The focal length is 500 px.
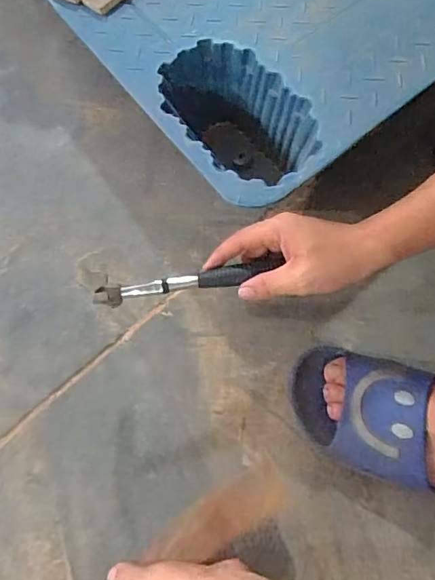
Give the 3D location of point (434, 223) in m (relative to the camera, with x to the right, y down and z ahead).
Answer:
(0.200, -0.063, 0.447)

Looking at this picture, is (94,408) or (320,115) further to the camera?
(94,408)

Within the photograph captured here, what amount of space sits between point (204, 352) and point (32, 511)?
0.24 meters

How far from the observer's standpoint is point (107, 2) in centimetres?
63.5

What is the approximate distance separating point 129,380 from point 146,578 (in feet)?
0.68

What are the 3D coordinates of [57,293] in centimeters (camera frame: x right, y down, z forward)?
(-20.8, -0.5, 68.6)

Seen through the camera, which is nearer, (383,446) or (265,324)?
(383,446)

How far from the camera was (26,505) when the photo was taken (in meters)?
0.63

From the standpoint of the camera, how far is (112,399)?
0.65m

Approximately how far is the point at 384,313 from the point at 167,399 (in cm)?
28.1

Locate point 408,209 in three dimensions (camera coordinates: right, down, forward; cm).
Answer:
(17.9, -7.7, 45.1)

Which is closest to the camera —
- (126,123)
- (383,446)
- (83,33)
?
(383,446)

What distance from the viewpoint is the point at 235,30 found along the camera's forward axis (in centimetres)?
60.4

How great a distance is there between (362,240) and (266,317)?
20.1cm

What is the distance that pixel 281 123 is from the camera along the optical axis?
24.45 inches

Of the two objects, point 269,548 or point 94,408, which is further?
point 94,408

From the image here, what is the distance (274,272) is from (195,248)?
0.20 meters

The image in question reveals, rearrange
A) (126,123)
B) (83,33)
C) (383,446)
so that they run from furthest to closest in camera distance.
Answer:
(126,123) → (83,33) → (383,446)

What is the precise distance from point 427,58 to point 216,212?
34.0 cm

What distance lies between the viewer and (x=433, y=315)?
0.63 meters

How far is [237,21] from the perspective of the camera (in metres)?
0.61

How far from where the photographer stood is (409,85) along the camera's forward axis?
55.0cm

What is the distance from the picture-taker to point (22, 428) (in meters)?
0.64
